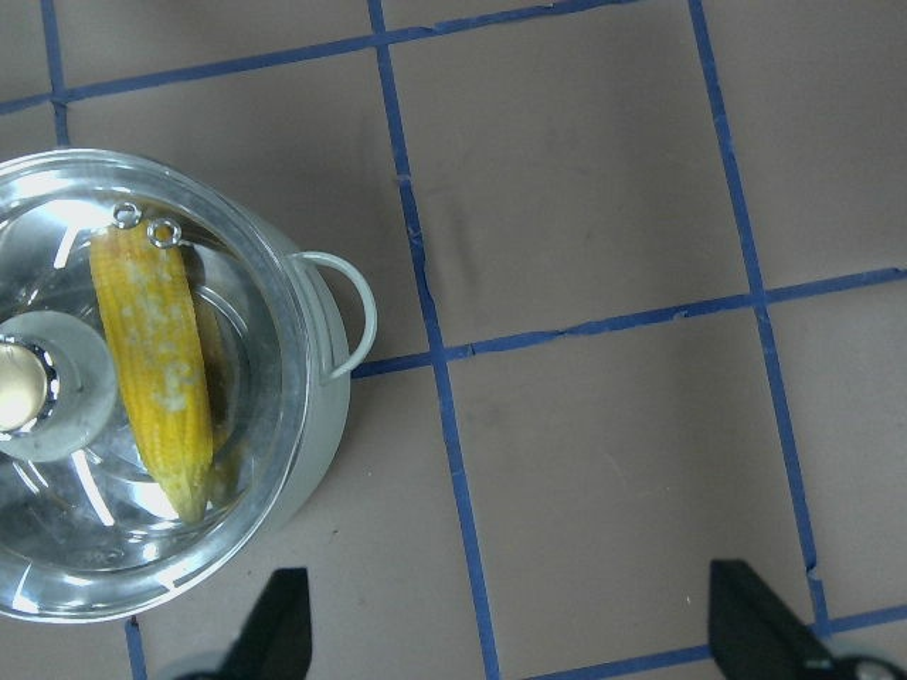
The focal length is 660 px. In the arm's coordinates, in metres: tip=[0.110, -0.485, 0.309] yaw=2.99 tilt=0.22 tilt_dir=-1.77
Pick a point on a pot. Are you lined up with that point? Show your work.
Pot: at (99, 546)
Going straight down, the gripper lands at: (473, 467)
Offset right in the image ≈ -0.217 m
Offset up in the image ≈ -0.032 m
Image right, in the arm's axes = (cos(yaw), sin(yaw)) = (cos(2.99), sin(2.99)) = (-0.989, 0.151)
Image up, in the arm's axes = (-sin(yaw), cos(yaw)) = (-0.151, -0.989)
Move = offset right · image right + offset up · image up = -0.217 · (-0.989, 0.151) + (-0.032) · (-0.151, -0.989) = (0.219, -0.001) m
Goal = tip + move = (0.110, -0.485) + (0.219, -0.001) = (0.329, -0.486) m
Length of the move = √(0.219² + (-0.001)²) = 0.219 m
Lined up (within 0.02 m)? 0.219 ≥ 0.02, so no
